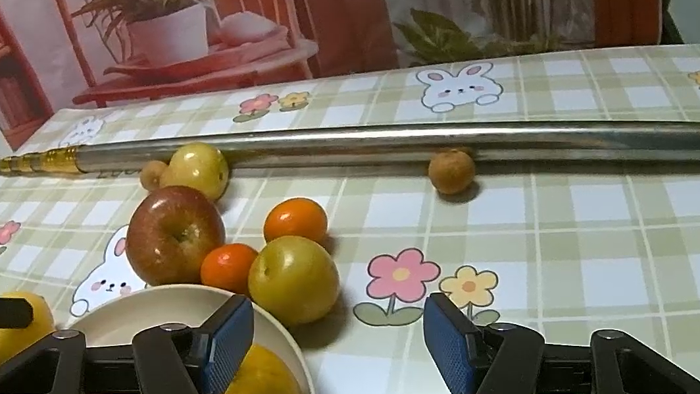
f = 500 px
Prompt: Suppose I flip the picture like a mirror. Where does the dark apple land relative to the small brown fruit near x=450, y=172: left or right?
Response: Right.

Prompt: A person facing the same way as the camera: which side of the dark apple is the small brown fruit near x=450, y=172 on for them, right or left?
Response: Right.

